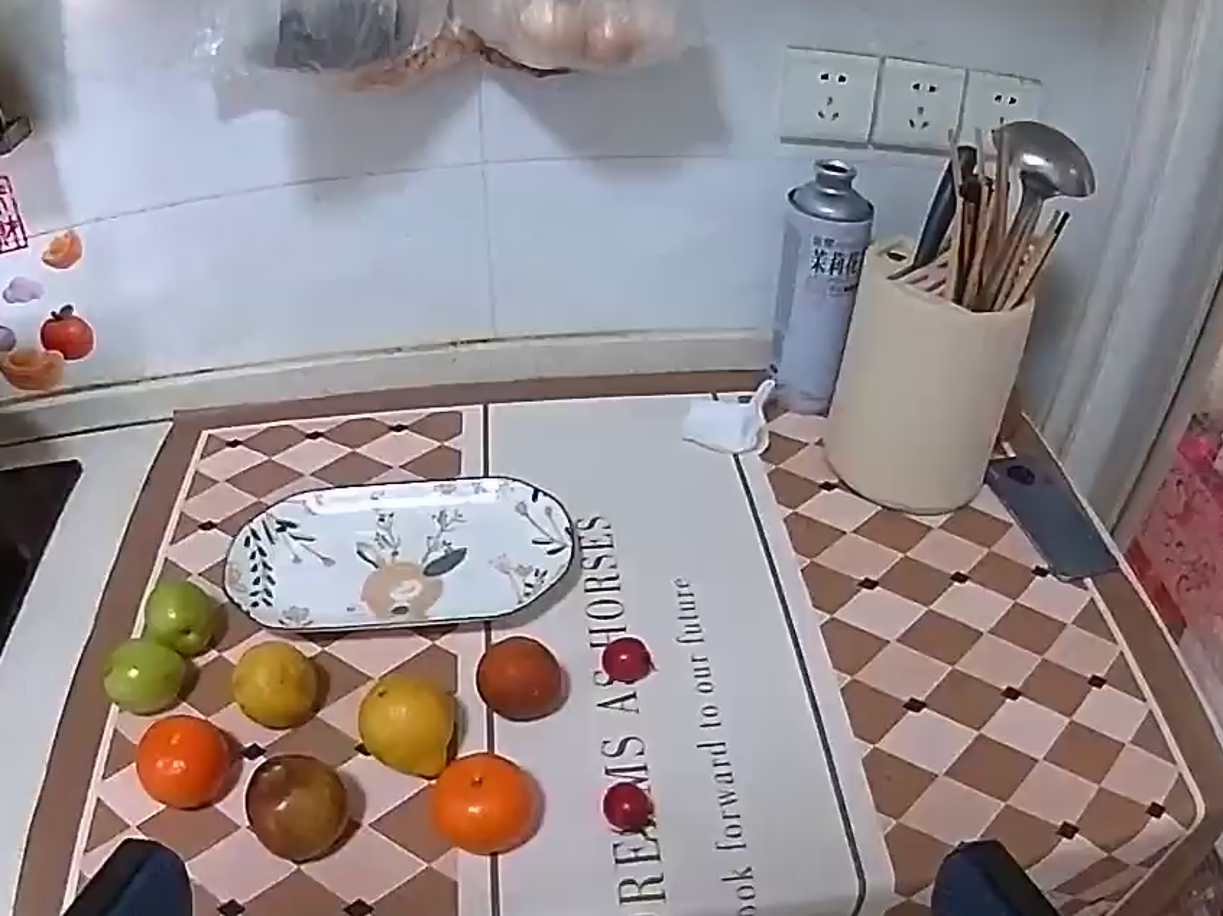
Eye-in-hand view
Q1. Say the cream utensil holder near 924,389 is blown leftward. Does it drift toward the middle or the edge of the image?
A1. The middle

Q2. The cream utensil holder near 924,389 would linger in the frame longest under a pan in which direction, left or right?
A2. Right

